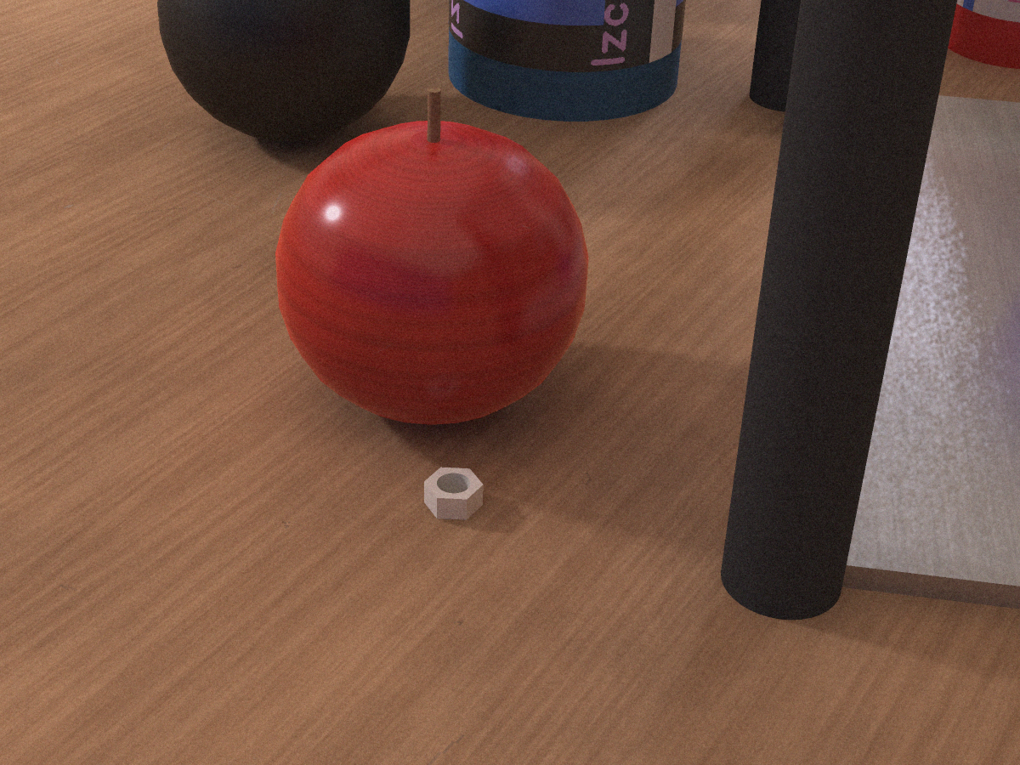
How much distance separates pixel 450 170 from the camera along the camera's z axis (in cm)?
28.9

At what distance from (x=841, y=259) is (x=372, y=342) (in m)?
0.093

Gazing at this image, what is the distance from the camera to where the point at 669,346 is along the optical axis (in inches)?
13.66

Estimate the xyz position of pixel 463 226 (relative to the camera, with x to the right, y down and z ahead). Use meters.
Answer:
(-0.008, -0.028, 0.284)

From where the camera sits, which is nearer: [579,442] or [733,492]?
[733,492]

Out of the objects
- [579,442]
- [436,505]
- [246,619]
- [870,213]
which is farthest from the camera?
[579,442]

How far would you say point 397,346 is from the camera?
0.940 feet

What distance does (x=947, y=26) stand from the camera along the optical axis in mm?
218

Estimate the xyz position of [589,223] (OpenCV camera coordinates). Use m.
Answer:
(0.020, -0.040, 0.395)

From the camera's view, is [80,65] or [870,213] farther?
[80,65]

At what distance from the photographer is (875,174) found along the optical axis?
0.226 m

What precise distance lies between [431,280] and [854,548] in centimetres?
9.0

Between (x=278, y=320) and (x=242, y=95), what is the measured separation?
7.7cm

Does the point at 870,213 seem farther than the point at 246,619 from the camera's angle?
No

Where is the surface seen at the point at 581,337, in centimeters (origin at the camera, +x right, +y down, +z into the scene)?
(1.6, -1.0, 34.9)

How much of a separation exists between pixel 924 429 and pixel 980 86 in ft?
0.671

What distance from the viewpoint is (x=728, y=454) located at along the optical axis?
1.028 ft

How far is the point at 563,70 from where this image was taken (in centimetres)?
43.9

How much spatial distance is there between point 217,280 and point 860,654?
17.6 centimetres

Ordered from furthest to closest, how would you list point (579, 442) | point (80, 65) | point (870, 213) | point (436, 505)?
point (80, 65) → point (579, 442) → point (436, 505) → point (870, 213)

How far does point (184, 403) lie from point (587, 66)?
174 millimetres

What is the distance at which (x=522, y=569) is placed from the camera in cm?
28.1

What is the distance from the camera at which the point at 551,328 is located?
0.296m
